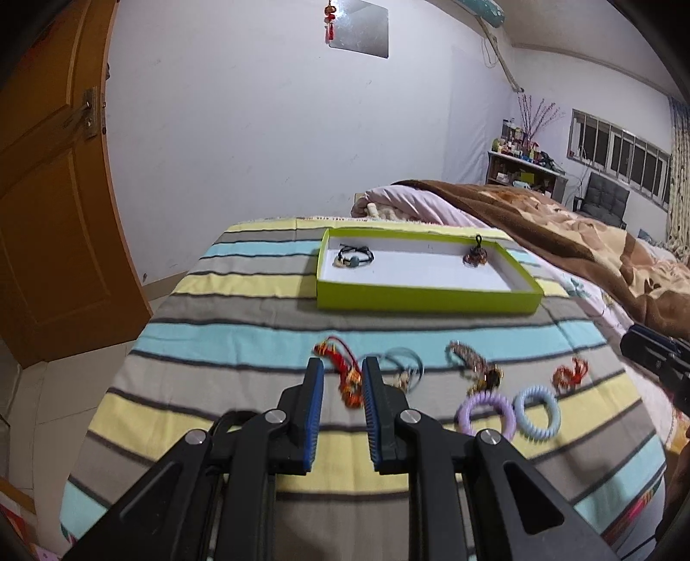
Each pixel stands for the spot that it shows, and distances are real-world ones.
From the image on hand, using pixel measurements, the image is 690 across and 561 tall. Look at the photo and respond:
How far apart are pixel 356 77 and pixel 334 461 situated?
1.575 meters

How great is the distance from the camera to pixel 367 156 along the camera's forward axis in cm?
137.5

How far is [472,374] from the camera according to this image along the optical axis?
20.8 centimetres

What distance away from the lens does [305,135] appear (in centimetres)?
113.9

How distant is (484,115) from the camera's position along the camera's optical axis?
1.645 meters

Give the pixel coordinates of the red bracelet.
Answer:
(345,371)

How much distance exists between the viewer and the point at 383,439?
7.1cm

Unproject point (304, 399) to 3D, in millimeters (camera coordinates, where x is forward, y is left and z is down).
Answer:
(87, 13, 36)

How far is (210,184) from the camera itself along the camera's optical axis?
103.3cm

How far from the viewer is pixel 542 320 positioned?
0.266 m

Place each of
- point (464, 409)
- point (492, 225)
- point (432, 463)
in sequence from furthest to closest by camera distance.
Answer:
point (492, 225) > point (464, 409) > point (432, 463)

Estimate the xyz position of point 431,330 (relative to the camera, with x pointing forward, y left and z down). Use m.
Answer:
(0.254, -0.091, 0.034)

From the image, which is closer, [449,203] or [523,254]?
[523,254]

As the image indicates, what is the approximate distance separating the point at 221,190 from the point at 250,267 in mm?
966

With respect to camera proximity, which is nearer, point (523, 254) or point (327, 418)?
point (327, 418)

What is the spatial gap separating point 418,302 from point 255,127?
1.168 meters

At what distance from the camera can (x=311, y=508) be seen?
12.1 centimetres

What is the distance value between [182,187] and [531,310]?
50.65 inches
